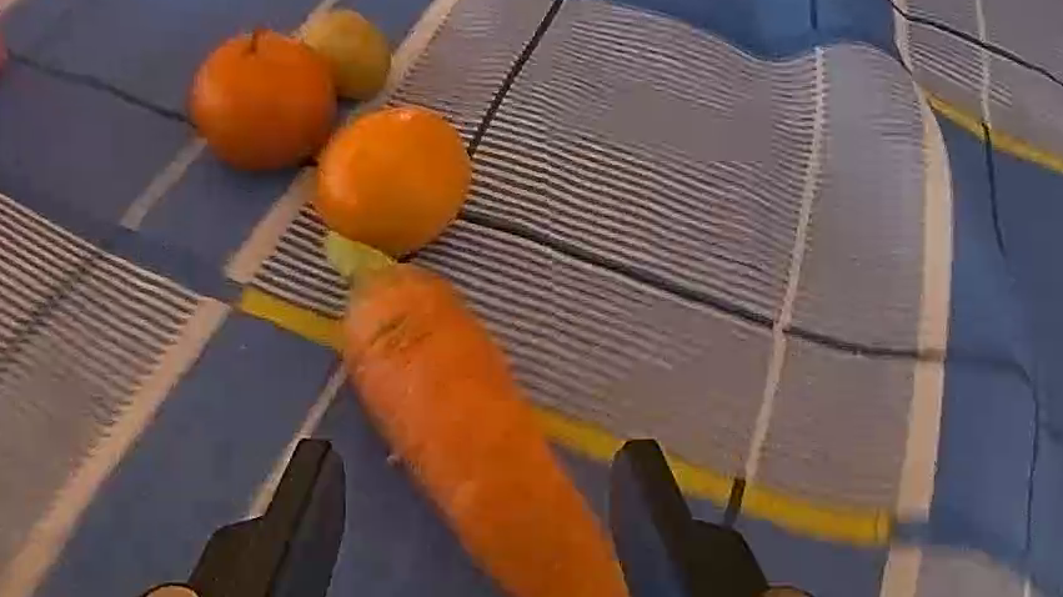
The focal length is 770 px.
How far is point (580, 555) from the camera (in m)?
0.133
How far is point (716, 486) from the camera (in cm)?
15.8
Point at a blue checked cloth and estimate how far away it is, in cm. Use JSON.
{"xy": [1029, 342], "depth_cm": 17.8}
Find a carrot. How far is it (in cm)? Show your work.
Position in the image: (432, 382)
Edges: (441, 514), (548, 445)
Size in the image = √((548 − 441)² + (514 − 445)²) = 127 px
Actual size ≈ 2.5 cm
Depth = focal length × actual size / size in the image = 770 × 2.5 / 127 = 15.2 cm
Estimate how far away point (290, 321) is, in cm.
18.2
